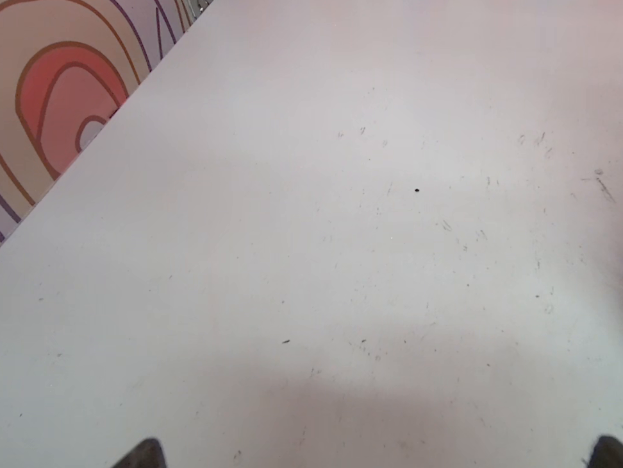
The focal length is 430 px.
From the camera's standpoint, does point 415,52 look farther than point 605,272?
Yes

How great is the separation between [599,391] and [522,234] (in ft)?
0.243

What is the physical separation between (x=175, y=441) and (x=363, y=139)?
173 millimetres

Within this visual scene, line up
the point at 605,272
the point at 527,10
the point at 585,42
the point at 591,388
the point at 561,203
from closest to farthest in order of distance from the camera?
1. the point at 591,388
2. the point at 605,272
3. the point at 561,203
4. the point at 585,42
5. the point at 527,10

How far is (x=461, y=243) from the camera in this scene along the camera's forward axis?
0.203 m

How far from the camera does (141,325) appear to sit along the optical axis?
210 mm

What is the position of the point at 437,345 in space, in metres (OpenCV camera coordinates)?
(0.054, 0.044, 0.176)

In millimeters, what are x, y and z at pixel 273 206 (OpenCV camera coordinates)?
(-19, -14, 240)

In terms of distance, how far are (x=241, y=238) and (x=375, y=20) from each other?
0.217 m

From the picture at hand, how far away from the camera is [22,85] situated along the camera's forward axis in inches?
12.77

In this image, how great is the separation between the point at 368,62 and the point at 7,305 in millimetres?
250

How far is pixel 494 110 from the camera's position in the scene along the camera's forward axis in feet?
0.836

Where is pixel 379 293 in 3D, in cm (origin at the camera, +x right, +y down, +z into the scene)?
(3.2, 2.5, 19.5)

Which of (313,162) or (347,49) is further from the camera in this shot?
(347,49)

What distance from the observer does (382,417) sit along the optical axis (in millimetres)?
164

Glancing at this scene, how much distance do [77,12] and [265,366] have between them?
1.013ft

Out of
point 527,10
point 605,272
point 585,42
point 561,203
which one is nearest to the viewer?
point 605,272

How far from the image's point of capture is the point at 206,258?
8.91 inches

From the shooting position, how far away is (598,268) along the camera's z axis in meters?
0.180

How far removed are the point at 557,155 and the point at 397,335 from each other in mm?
137

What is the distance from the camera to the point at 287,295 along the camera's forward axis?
0.204 meters

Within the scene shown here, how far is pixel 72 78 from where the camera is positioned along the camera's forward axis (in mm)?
357

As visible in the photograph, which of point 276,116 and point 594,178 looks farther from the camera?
point 276,116
